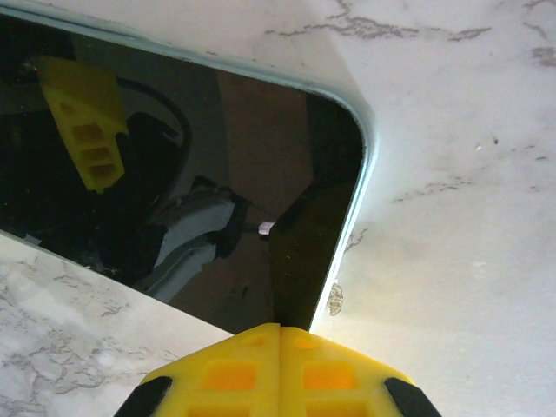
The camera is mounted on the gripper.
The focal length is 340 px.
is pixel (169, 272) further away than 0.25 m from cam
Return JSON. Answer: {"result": false}
